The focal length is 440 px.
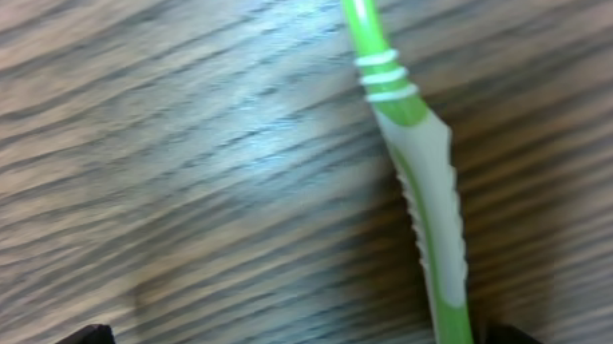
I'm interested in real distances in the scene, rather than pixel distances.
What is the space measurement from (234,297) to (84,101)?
0.188 ft

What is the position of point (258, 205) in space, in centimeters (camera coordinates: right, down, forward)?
(-1.1, 0.8, 9.8)

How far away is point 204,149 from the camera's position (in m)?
0.097

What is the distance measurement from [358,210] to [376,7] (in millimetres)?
42

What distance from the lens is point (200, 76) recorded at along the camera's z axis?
94 mm

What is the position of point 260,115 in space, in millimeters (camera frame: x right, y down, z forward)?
(-10, -12, 94)

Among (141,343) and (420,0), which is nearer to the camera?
(420,0)

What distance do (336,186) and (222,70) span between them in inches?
1.38

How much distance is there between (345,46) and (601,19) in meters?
0.048

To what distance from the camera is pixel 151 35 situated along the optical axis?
94mm

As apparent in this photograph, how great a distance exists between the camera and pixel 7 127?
0.101 m

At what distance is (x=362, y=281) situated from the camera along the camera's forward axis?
9.8 cm

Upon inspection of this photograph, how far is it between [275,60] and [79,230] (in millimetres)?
63

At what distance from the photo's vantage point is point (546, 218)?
9.1cm

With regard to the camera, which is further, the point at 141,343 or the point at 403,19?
the point at 141,343

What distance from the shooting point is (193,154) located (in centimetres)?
9.7

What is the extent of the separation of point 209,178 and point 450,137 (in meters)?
0.053

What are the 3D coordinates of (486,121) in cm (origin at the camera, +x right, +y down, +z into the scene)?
(3.6, -1.0, 8.9)

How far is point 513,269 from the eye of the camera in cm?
9.4

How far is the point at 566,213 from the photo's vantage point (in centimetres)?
9.0
